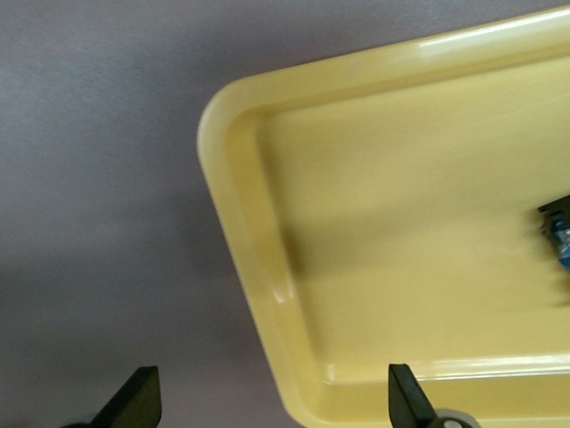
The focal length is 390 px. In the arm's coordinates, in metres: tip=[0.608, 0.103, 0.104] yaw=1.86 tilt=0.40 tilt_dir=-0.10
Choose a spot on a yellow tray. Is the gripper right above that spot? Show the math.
Yellow tray: at (379, 177)
Spot straight below the gripper: (306, 247)
Offset right in the picture ≈ 0.043 m
Offset up in the picture ≈ 0.050 m
Picture right, in the arm's axes = (cos(yaw), sin(yaw)) = (cos(1.86), sin(1.86)) = (-0.285, 0.958)
Picture up, in the arm's axes = (-sin(yaw), cos(yaw)) = (-0.958, -0.285)
Move = offset right * picture right + offset up * picture up = 0.043 * (-0.285, 0.958) + 0.050 * (-0.958, -0.285) = (-0.060, 0.027) m
New position = tip + move = (0.608, 0.103) + (-0.060, 0.027) = (0.548, 0.130) m
Distance to move = sqrt((-0.060)^2 + 0.027^2) = 0.066 m
Lined up (within 0.02 m)? 0.066 >= 0.02, so no
